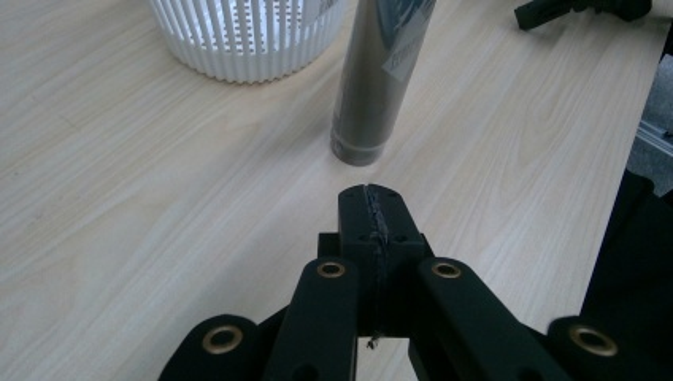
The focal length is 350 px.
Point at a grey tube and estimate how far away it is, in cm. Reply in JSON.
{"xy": [391, 19], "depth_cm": 14.9}
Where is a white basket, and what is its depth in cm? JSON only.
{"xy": [248, 42], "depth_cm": 21.4}
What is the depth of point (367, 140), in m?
0.21
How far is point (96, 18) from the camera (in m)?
0.26
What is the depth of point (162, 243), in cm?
19.5
